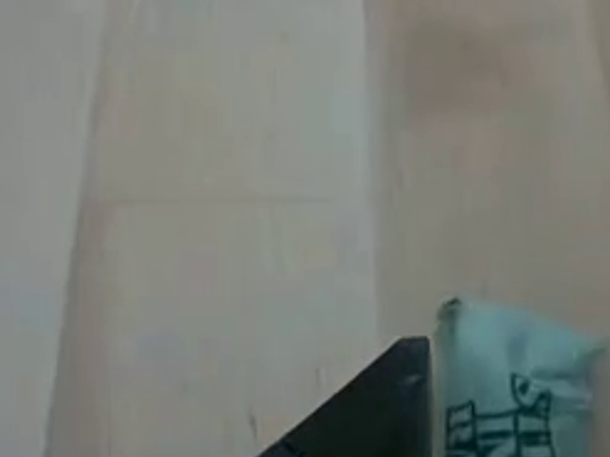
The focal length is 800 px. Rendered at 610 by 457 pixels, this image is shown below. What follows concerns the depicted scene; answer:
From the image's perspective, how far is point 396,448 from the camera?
7.5 cm

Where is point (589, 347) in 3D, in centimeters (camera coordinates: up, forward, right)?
(-1.8, 11.7, 4.3)

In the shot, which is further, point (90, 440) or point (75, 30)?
point (75, 30)

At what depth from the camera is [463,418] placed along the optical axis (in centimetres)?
11.0

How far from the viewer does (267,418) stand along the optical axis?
117 millimetres

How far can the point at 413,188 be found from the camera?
13.3 cm

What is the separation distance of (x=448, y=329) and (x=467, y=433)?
0.017m

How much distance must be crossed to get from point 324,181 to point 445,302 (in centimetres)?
2.9

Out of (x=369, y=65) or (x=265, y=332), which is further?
(x=369, y=65)

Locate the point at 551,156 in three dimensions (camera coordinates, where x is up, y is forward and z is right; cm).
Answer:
(1.3, 13.5, 4.3)

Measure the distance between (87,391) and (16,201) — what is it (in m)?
0.034

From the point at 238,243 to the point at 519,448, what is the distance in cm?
5.3

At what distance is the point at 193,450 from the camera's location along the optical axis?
116 millimetres

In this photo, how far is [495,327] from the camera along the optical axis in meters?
0.116

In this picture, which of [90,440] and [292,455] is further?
[90,440]

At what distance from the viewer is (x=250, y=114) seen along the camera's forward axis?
14.1 centimetres

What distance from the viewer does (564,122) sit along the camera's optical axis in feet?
0.452

